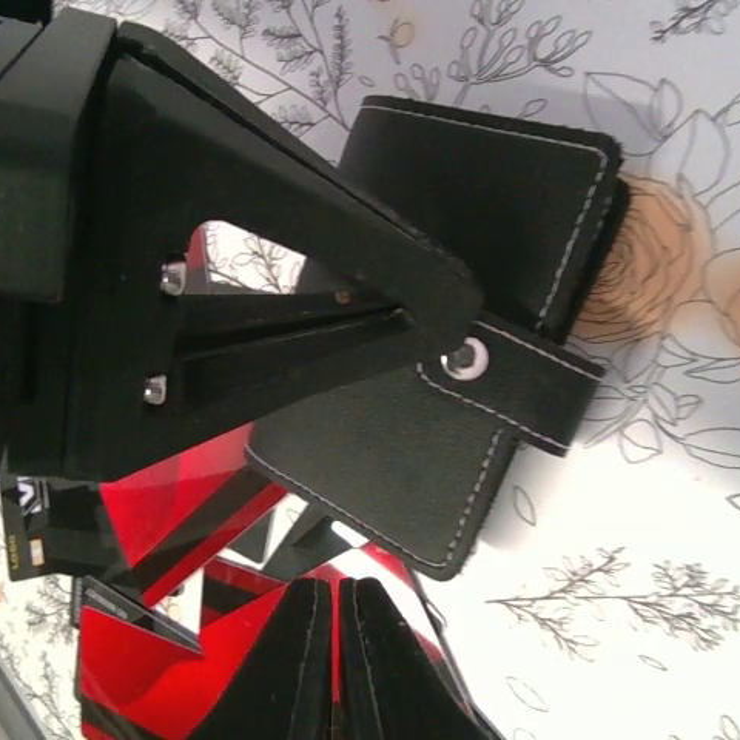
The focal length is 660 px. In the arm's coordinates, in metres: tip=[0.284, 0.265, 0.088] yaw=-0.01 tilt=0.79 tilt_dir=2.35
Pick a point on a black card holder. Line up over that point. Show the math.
Black card holder: at (393, 447)
Where the gripper would land: (543, 539)
Offset right in the image ≈ -0.030 m
Offset up in the image ≈ 0.022 m
Image right, in the arm's axes = (cos(yaw), sin(yaw)) = (cos(-0.01), sin(-0.01)) = (1.000, -0.010)
Image up, in the arm's axes = (-sin(yaw), cos(yaw)) = (0.010, 1.000)
Move = offset right · image right + offset up · image up = -0.030 · (1.000, -0.010) + 0.022 · (0.010, 1.000) = (-0.030, 0.022) m
New position = tip + move = (0.284, 0.265) + (-0.030, 0.022) = (0.254, 0.287) m
Distance to move = √((-0.030)² + 0.022²) = 0.037 m
Lined up before moving (within 0.02 m)? 0.037 ≥ 0.02, so no
